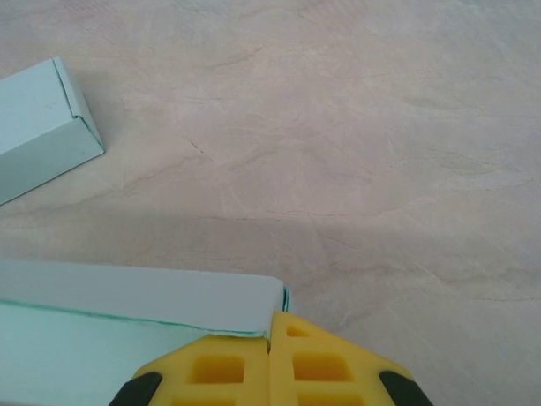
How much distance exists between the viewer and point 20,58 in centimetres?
40.5

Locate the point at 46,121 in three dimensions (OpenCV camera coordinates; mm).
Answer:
(-176, -64, 267)

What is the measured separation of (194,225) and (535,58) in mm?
319

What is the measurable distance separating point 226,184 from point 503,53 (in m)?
0.271

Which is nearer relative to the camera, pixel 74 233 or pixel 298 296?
pixel 298 296

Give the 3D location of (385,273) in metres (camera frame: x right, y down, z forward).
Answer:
(0.070, 0.043, 0.213)

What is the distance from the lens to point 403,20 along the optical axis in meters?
0.354

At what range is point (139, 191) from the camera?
270 mm

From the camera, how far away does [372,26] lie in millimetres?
354

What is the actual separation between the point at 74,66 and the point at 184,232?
0.890 feet

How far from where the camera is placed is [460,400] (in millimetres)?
173

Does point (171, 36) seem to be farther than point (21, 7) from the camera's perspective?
No

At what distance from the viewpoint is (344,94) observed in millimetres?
304

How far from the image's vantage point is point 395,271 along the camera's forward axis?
21.2 centimetres

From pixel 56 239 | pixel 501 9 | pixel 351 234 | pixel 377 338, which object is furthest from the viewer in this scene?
pixel 501 9

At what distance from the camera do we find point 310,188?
0.254 metres

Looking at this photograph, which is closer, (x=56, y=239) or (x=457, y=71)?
(x=56, y=239)

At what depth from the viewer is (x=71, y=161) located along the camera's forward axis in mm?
286

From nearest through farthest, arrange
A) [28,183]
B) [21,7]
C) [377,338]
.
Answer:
[377,338] < [28,183] < [21,7]

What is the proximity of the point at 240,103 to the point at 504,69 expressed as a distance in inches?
9.01

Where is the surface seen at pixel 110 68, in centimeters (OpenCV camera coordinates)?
(-17.3, -14.6, 37.0)

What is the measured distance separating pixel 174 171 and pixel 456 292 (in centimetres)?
21.5
